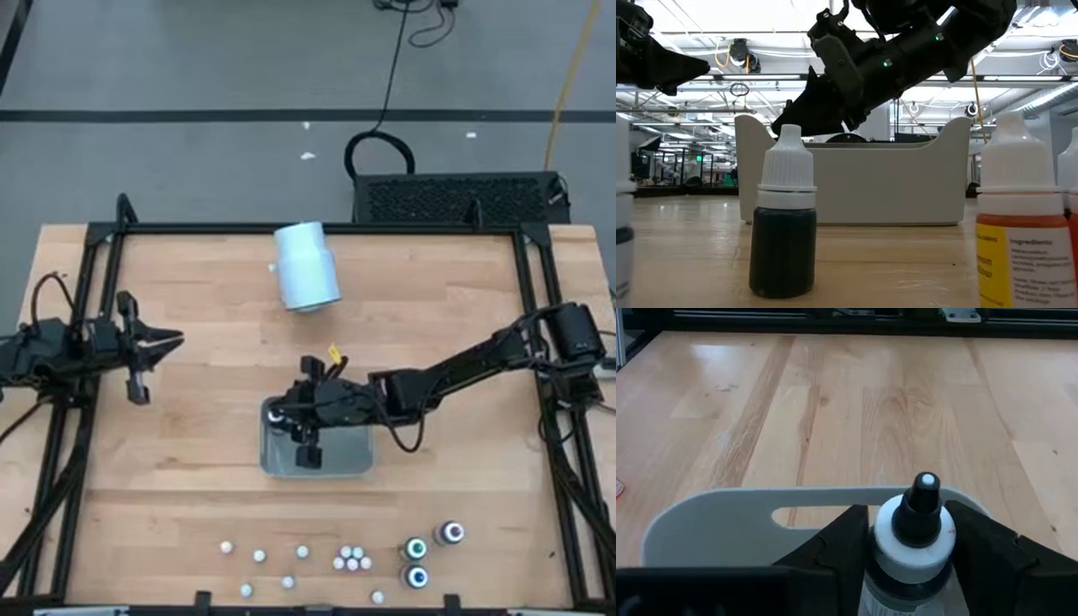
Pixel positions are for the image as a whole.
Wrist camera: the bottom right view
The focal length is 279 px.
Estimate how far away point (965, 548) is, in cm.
8.7
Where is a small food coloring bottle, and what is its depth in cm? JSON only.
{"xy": [916, 532], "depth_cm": 8.4}
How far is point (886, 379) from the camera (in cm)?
31.9
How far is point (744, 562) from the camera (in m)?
0.14
